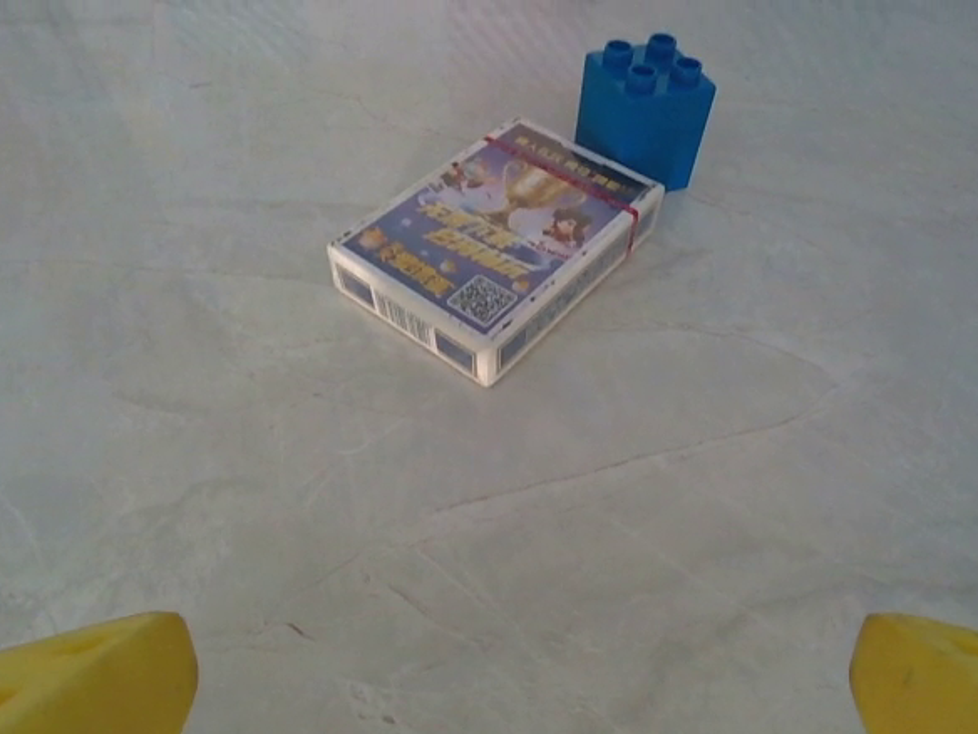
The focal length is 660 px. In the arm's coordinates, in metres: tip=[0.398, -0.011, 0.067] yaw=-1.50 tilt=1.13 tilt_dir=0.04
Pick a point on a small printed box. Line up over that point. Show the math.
Small printed box: pixel (496, 252)
Going straight down, the gripper lands at: (507, 732)
Gap right in the image ≈ -0.005 m
Gap up in the image ≈ 0.119 m
Image right, in the arm's axes = (cos(yaw), sin(yaw)) = (cos(-1.50), sin(-1.50)) = (0.071, -0.997)
Image up, in the arm's axes = (-sin(yaw), cos(yaw)) = (0.997, 0.071)
Move = gap right × image right + gap up × image up = -0.005 × (0.071, -0.997) + 0.119 × (0.997, 0.071) = (0.118, 0.013) m
Goal = tip + move = (0.398, -0.011) + (0.118, 0.013) = (0.516, 0.002) m
Distance to move = √(0.118² + 0.013²) = 0.119 m
Lined up before the move (within 0.02 m)? 0.119 ≥ 0.02, so no
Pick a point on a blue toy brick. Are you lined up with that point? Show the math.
Blue toy brick: pixel (645, 109)
Going straight down, the gripper lands at: (507, 732)
Gap right in the image ≈ 0.041 m
Gap up in the image ≈ 0.171 m
Image right, in the arm's axes = (cos(yaw), sin(yaw)) = (cos(-1.50), sin(-1.50)) = (0.071, -0.997)
Image up, in the arm's axes = (-sin(yaw), cos(yaw)) = (0.997, 0.071)
Move = gap right × image right + gap up × image up = 0.041 × (0.071, -0.997) + 0.171 × (0.997, 0.071) = (0.173, -0.029) m
Goal = tip + move = (0.398, -0.011) + (0.173, -0.029) = (0.571, -0.040) m
Distance to move = √(0.173² + (-0.029)²) = 0.175 m
Lined up (within 0.02 m)? 0.175 ≥ 0.02, so no
